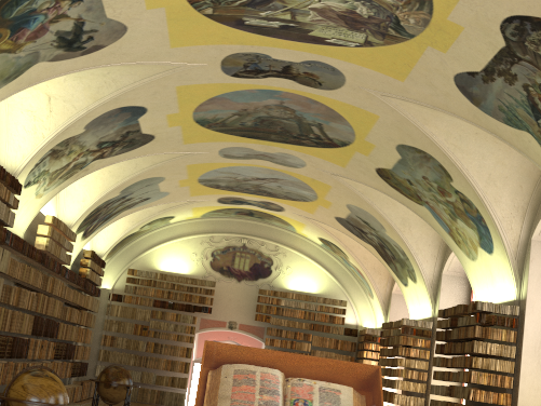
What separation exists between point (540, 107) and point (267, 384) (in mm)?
9765

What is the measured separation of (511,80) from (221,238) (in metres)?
23.8

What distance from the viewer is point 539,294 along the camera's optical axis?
65.3 ft

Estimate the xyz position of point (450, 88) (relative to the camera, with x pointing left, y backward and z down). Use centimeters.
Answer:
(-308, -1640, -197)

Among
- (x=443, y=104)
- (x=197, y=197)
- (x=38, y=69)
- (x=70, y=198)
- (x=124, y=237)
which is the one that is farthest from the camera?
(x=124, y=237)

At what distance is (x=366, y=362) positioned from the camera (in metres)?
35.0

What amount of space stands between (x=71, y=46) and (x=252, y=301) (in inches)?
896

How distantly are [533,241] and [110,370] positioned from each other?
1067 centimetres

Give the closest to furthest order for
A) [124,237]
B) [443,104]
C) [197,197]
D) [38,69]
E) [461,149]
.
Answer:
[38,69], [443,104], [461,149], [197,197], [124,237]

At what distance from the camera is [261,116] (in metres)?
22.0

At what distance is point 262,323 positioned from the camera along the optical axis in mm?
37179

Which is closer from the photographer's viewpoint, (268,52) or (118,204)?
(268,52)

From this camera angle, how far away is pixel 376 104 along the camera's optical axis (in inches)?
748

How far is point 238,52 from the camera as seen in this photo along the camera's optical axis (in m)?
17.6

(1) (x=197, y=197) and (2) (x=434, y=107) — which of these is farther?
(1) (x=197, y=197)

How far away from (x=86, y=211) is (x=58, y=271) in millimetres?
2558

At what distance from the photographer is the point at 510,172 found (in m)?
19.4

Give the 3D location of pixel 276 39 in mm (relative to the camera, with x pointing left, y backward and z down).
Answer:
(-112, -16754, -2878)

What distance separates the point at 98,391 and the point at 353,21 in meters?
12.6

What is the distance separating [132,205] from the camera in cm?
3091

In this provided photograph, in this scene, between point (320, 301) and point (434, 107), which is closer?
point (434, 107)

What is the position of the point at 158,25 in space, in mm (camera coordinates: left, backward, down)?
(1874, -15819, -2963)

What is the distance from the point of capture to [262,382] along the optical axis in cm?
646
